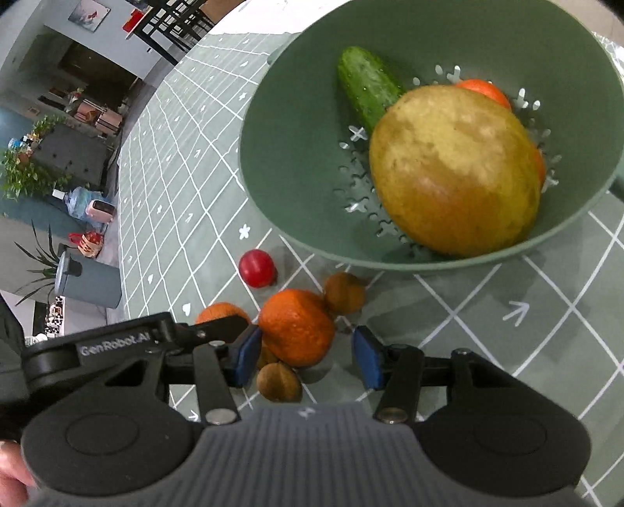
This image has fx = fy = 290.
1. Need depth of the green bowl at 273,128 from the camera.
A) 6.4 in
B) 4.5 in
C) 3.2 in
A) 6.4 in
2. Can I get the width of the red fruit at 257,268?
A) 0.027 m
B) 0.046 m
A) 0.027 m
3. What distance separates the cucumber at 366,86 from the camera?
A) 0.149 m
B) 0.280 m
A) 0.149 m
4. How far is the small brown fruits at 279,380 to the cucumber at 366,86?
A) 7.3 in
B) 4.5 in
A) 7.3 in
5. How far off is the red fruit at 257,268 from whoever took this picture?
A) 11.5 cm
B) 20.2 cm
B) 20.2 cm
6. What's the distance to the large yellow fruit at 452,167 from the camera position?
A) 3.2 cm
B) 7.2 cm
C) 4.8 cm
B) 7.2 cm
